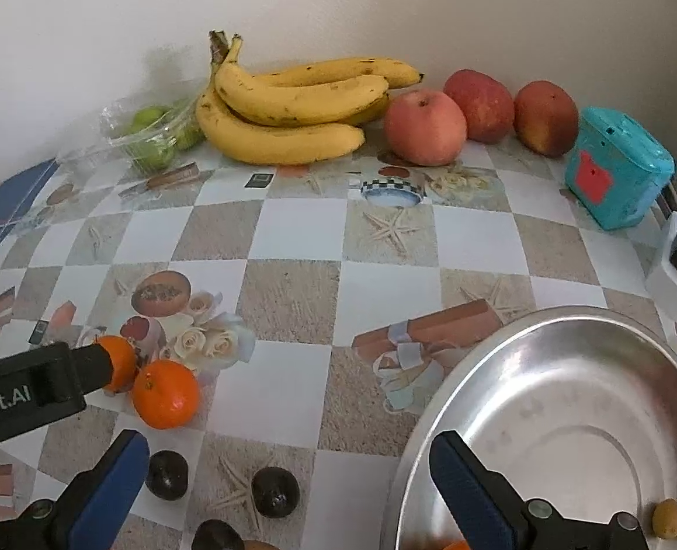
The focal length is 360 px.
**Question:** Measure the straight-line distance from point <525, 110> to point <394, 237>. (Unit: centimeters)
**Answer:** 21.6 cm

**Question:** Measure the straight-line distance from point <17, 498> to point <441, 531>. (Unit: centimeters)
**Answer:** 29.6 cm

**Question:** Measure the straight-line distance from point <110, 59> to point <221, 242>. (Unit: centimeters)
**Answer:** 36.1 cm

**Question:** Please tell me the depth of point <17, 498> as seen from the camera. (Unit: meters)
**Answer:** 0.144 m

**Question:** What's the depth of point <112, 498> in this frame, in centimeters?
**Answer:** 6.7 cm

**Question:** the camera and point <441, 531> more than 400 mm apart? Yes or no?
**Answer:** no

